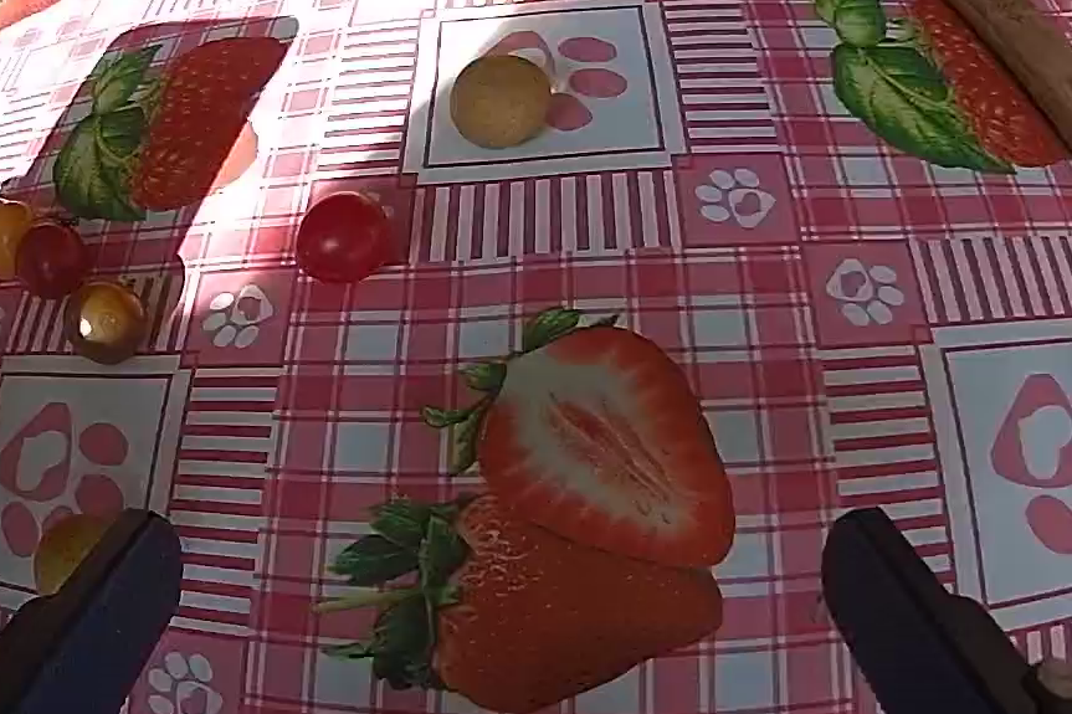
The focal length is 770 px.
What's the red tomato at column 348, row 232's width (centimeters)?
2.4 centimeters.

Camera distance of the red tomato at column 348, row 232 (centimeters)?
17.7 centimeters.

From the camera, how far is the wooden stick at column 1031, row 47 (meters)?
0.188 meters.

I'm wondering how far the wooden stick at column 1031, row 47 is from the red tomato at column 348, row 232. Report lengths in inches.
8.3 inches.

